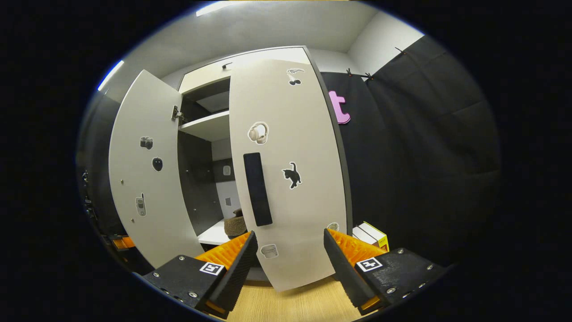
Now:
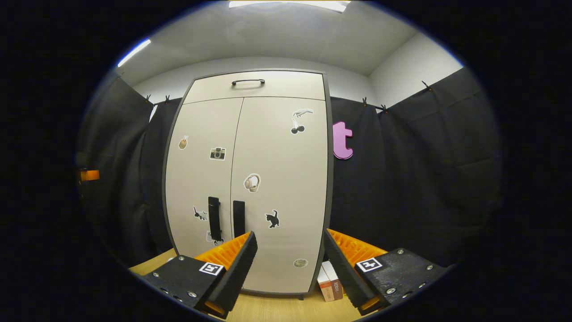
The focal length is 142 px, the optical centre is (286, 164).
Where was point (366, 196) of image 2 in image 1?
[375, 157]
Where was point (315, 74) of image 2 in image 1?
[297, 48]
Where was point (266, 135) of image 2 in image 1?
[265, 96]
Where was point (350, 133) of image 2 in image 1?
[343, 100]
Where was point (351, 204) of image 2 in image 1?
[362, 167]
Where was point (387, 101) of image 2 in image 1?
[369, 69]
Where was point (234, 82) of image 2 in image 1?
[224, 66]
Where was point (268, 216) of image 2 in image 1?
[286, 172]
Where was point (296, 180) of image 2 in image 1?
[306, 131]
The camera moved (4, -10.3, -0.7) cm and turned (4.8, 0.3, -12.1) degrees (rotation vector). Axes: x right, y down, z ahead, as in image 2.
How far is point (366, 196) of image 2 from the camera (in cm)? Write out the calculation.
Match in image 1: (375, 157)
Lens distortion: too large to triangulate
Estimated depth ≈ 81.6 cm
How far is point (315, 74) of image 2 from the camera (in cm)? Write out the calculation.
Match in image 1: (297, 48)
Lens distortion: too large to triangulate
Estimated depth ≈ 44.5 cm
